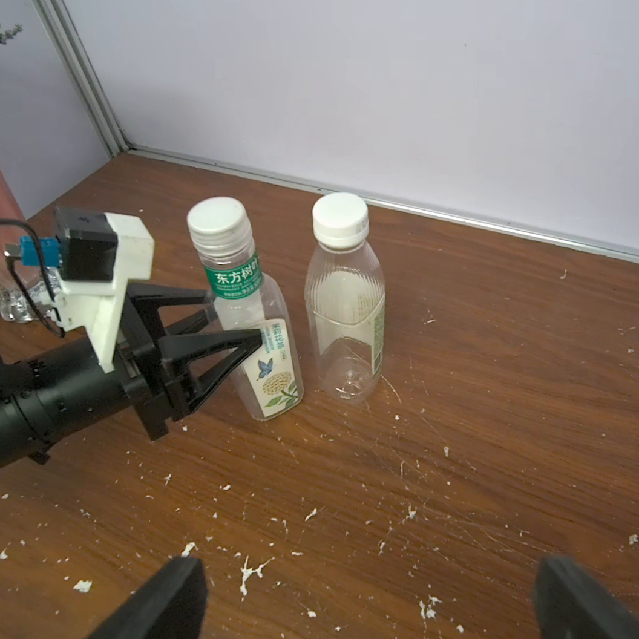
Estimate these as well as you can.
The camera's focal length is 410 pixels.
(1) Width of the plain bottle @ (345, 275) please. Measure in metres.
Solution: approximately 0.068m
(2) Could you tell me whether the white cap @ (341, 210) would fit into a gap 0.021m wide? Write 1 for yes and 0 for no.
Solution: 0
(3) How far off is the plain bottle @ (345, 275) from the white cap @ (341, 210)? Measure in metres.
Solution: approximately 0.045m
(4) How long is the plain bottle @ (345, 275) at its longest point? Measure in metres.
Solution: approximately 0.195m
